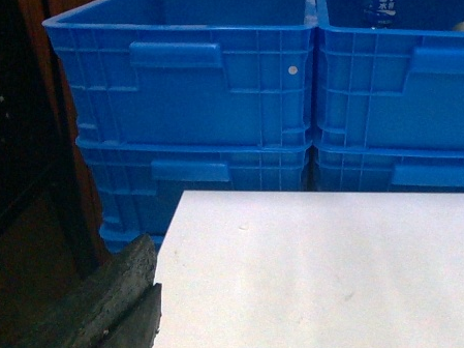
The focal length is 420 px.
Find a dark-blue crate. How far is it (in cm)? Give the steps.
Pixel: (193, 62)
Edges: (61, 58), (311, 63)
Span in the image = sqrt((311 - 61)^2 + (63 - 58)^2) = 250 px
Physical span ≈ 28.9 cm
Distance = focal length * physical span / span in the image = 420 * 28.9 / 250 = 48.6 cm
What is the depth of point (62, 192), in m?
0.938
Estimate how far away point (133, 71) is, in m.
0.484
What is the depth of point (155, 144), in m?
0.537
